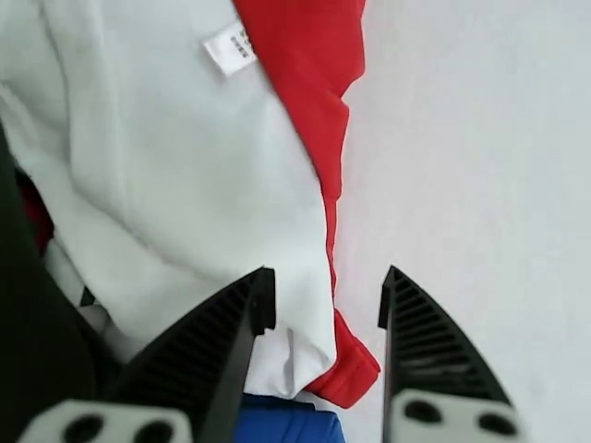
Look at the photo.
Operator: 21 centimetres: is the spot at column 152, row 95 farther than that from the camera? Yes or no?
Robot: No
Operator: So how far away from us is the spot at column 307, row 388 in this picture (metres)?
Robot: Approx. 0.191 metres
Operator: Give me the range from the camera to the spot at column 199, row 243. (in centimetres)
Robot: Approx. 14.7 centimetres
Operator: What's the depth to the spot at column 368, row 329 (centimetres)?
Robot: Approx. 20.7 centimetres
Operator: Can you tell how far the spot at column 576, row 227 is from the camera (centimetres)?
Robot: Approx. 19.3 centimetres
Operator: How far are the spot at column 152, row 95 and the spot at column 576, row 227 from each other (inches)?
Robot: Approx. 7.6 inches
